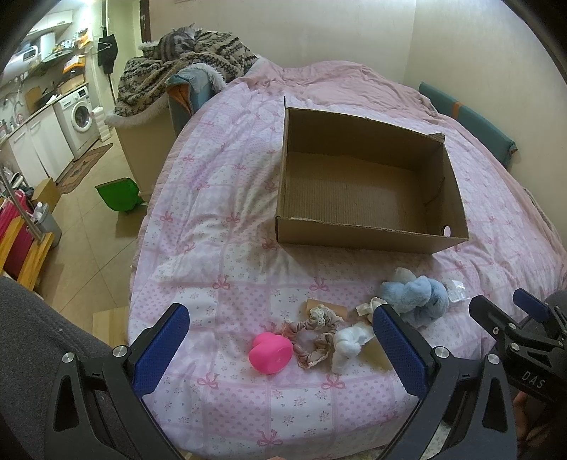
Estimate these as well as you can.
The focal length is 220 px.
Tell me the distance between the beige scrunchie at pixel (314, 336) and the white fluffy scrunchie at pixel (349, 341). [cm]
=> 4.8 centimetres
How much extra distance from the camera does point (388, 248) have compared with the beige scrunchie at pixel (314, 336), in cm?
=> 7.5 centimetres
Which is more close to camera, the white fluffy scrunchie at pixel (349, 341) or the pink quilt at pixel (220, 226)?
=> the white fluffy scrunchie
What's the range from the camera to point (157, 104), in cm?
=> 54.7 centimetres
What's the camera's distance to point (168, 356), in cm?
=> 8.1 centimetres
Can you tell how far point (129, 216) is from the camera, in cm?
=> 100.1 centimetres
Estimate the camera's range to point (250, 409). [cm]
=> 16.8 centimetres
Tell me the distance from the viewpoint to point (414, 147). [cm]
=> 31.1 centimetres
